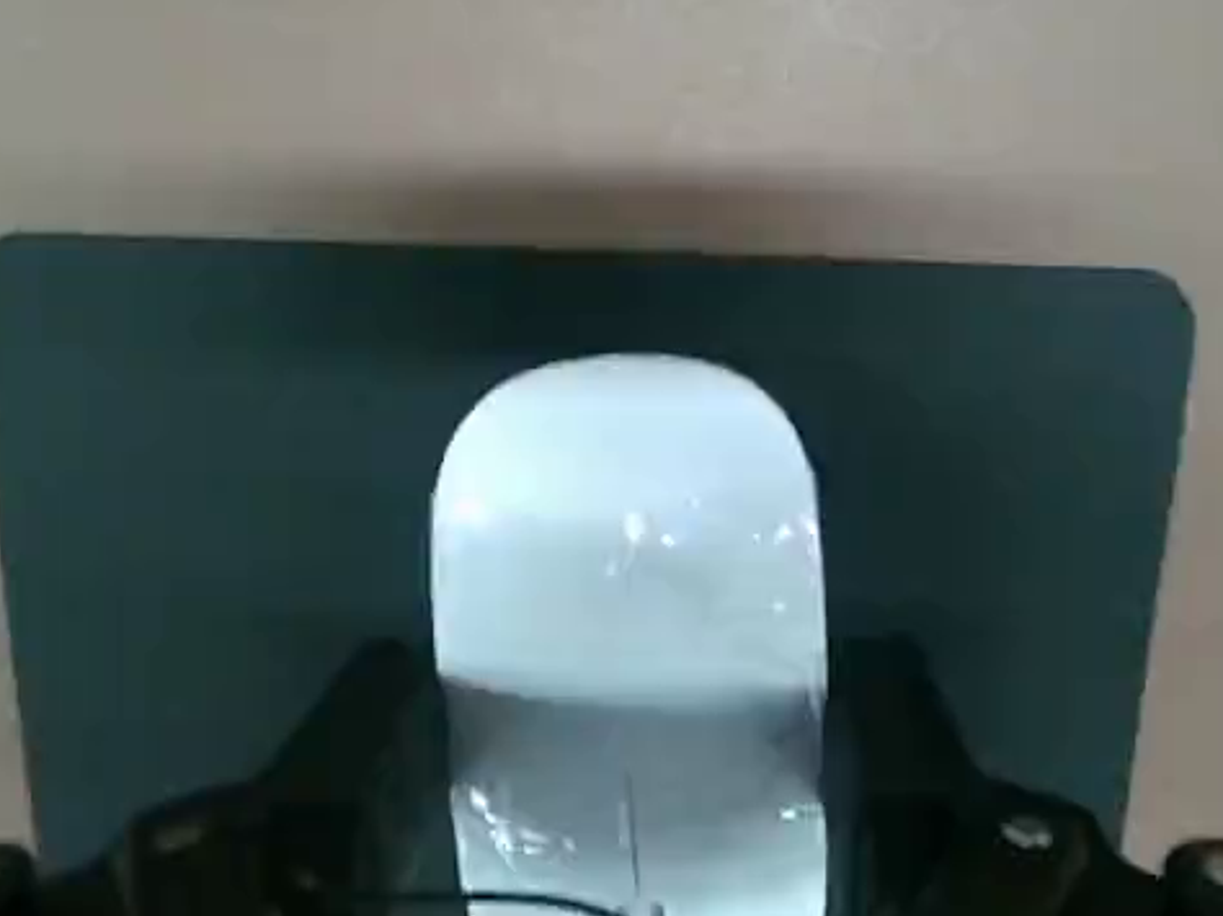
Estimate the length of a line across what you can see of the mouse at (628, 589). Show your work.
Real size ~ 8.0 cm
Opposite edges: (628, 354), (628, 914)
Size in the image = 914 - 354 = 560 px
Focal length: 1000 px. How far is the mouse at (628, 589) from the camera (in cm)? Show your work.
Distance = focal length * real size / size in the image = 1000 * 8.0 / 560 = 14.3 cm
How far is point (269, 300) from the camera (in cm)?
17.1
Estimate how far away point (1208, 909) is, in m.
0.086
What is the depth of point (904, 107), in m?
0.166
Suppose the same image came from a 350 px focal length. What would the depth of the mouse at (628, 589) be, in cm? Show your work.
Distance = focal length * real size / size in the image = 350 * 8.0 / 560 = 5.0 cm
